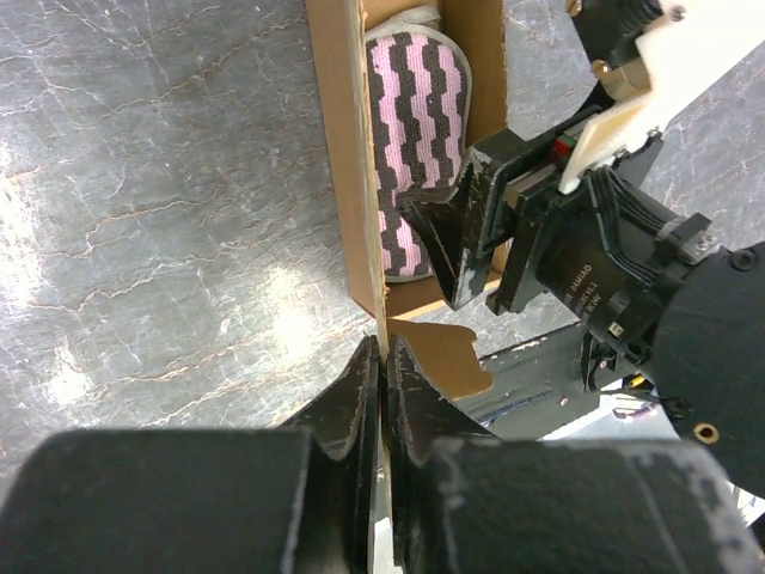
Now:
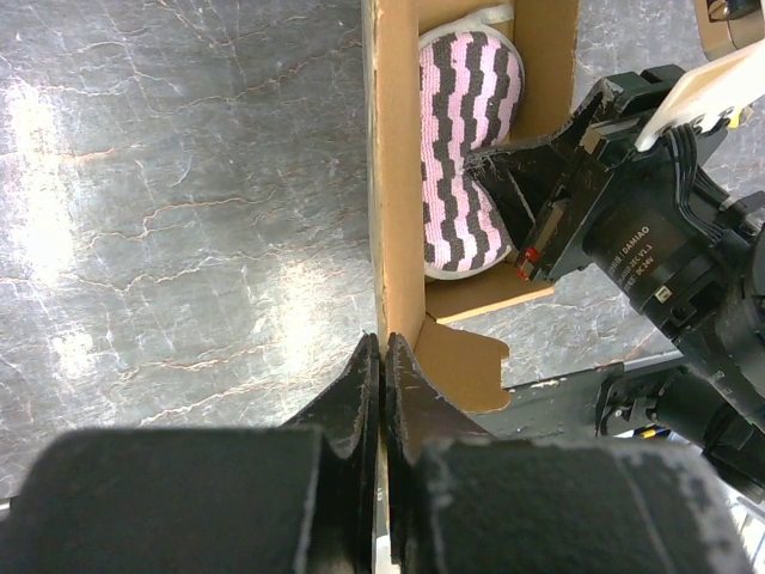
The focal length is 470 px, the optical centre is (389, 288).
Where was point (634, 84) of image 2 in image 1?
moved
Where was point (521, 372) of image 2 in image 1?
[500, 337]
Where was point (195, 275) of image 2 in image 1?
[150, 285]
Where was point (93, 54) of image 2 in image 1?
[1, 71]
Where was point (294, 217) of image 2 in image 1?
[242, 212]
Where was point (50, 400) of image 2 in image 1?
[20, 430]
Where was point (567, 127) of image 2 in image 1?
moved
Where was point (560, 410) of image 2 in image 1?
[545, 370]
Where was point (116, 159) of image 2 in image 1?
[45, 177]
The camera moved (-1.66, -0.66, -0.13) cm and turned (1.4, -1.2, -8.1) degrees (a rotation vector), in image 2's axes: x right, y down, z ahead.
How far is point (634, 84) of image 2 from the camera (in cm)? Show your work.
In image 1: it moved, so can't triangulate
Depth ≈ 18.6 cm
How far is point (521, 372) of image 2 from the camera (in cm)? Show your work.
In image 1: (500, 337)
Lens distortion: small
Without the rotation = (500, 337) rotated by (-1.4, 1.2, 8.1) degrees = (502, 365)
Shift in x = 502 - 521 = -19 px
Pixels from centre = 502 - 389 = 113 px
Depth = (focal length · move right - pixels from centre · move ahead) / shift = (470 · (-1.66) - 113 · (-0.13)) / (-19) = (-780.2 - (-14.69)) / (-19) = -765.51 / (-19) = 40.3 cm
